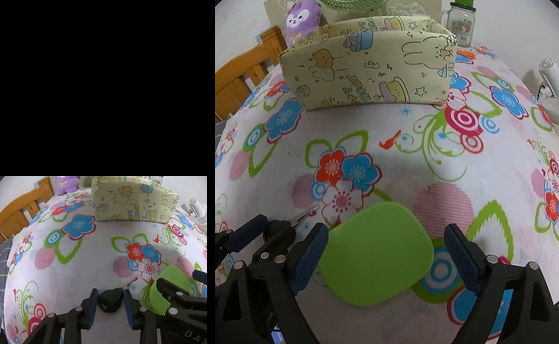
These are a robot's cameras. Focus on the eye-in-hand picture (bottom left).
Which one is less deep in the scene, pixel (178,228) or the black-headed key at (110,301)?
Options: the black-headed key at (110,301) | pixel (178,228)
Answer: the black-headed key at (110,301)
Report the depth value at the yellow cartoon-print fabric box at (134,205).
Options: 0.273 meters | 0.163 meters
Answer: 0.163 meters
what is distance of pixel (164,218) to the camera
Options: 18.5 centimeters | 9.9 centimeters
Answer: 18.5 centimeters
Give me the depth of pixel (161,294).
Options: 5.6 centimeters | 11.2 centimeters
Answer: 11.2 centimeters
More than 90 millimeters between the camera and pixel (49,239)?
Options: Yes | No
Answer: Yes
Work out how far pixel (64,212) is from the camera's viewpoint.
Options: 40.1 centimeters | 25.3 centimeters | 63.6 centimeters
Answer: 25.3 centimeters
